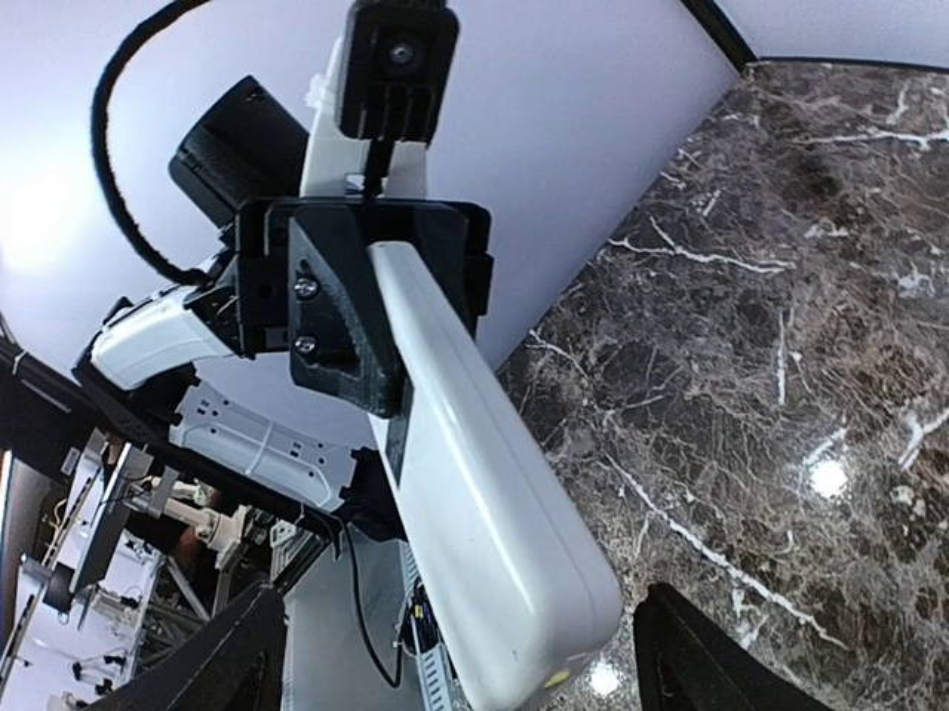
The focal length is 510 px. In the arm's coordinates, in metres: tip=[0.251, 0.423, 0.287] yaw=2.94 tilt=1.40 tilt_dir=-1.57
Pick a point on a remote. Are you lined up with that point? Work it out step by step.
Remote: pixel (475, 504)
Going straight down, the gripper lands at: (462, 614)
Offset right in the image ≈ 0.022 m
Offset up in the image ≈ 0.010 m
Image right, in the arm's axes = (cos(yaw), sin(yaw)) = (cos(2.94), sin(2.94)) = (-0.980, 0.200)
Image up, in the arm's axes = (-sin(yaw), cos(yaw)) = (-0.200, -0.980)
Move = offset right × image right + offset up × image up = 0.022 × (-0.980, 0.200) + 0.010 × (-0.200, -0.980) = (-0.024, -0.005) m
New position = tip + move = (0.251, 0.423) + (-0.024, -0.005) = (0.227, 0.418) m
Distance to move = √((-0.024)² + (-0.005)²) = 0.025 m
Lined up (within 0.02 m)? 0.025 ≥ 0.02, so no
